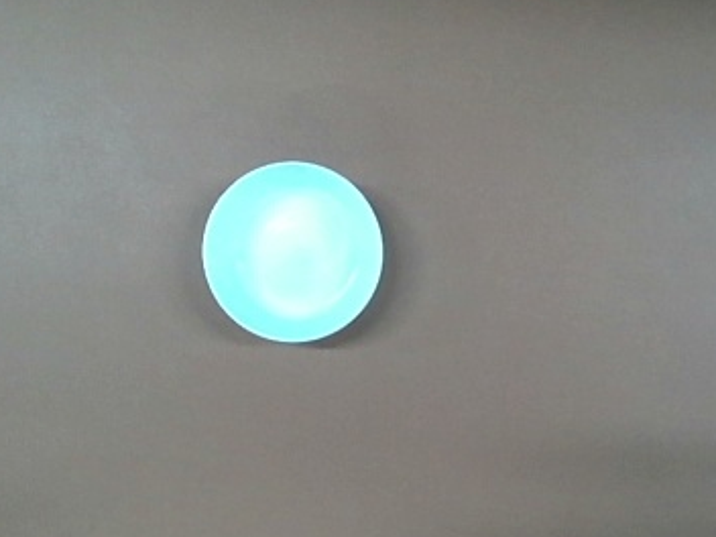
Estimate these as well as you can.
1. Estimate depth: point (47, 361). (in centimetres)
56.7cm
2. Distance of point (302, 295) from the lens in centimetres?
55.6cm
3. Where along the depth axis is point (418, 287), counting from the camera in centimetres?
56.1cm
4. In this image, is point (592, 509) over 100cm away from the camera?
No
5. Compute the depth of point (23, 281) in camera coordinates. (in centimetres)
56.8cm
